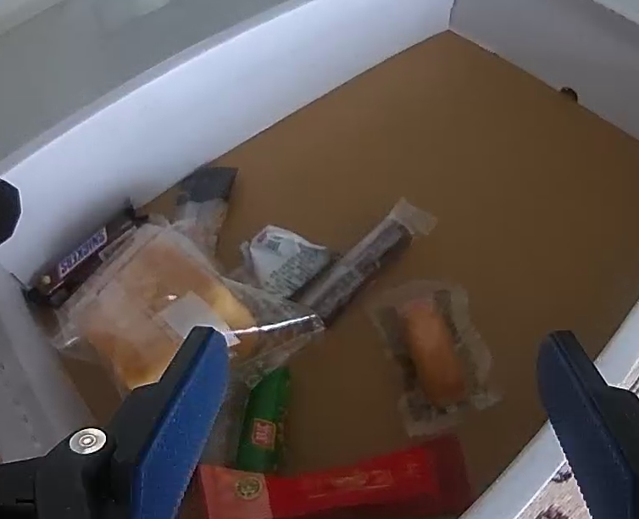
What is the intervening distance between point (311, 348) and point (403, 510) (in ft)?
0.351

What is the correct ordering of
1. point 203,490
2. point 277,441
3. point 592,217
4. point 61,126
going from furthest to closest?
1. point 592,217
2. point 61,126
3. point 277,441
4. point 203,490

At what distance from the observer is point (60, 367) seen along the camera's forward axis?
0.965 ft

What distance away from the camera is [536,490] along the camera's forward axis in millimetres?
164

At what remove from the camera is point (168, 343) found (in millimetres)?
236

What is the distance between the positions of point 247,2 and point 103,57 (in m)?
0.504

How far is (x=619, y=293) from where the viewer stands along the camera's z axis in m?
0.303

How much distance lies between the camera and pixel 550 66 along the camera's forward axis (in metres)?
0.405

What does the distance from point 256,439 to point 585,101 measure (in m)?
0.375

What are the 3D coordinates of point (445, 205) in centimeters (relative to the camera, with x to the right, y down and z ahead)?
(8.6, -3.7, 35.1)

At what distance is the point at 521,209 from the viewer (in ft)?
1.130

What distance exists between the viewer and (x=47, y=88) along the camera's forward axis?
137.7 cm

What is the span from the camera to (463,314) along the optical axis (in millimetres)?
303

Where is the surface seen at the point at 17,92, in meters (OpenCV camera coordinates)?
(-0.964, -0.484, 1.386)

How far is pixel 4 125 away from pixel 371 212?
1.402m

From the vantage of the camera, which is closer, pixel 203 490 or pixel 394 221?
pixel 203 490

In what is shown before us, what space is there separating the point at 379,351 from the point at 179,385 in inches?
8.29

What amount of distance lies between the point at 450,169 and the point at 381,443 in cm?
20.4

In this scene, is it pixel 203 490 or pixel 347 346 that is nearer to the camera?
pixel 203 490

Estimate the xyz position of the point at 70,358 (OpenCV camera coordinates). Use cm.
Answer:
(-16.0, 6.6, 30.7)

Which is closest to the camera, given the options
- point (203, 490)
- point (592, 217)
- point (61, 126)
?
point (203, 490)

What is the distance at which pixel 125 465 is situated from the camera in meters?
0.077

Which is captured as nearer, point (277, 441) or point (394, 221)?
point (277, 441)
